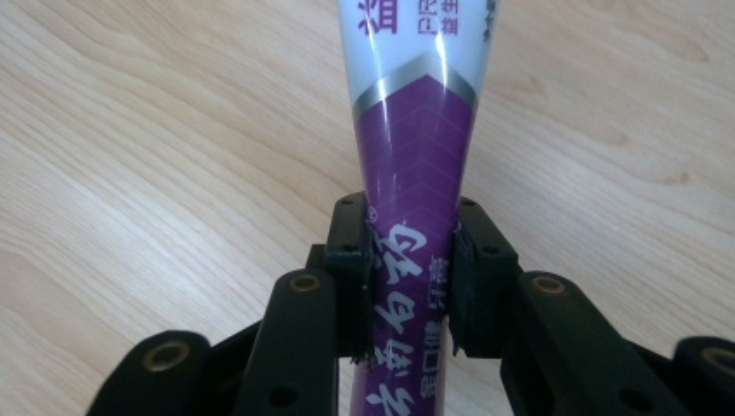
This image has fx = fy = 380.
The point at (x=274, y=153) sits 19 centimetres from the camera.
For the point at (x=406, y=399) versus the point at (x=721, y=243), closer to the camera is the point at (x=406, y=399).
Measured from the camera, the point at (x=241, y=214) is 18 centimetres away.
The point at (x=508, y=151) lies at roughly 18 centimetres from the camera.
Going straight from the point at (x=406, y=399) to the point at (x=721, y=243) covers 18 centimetres.
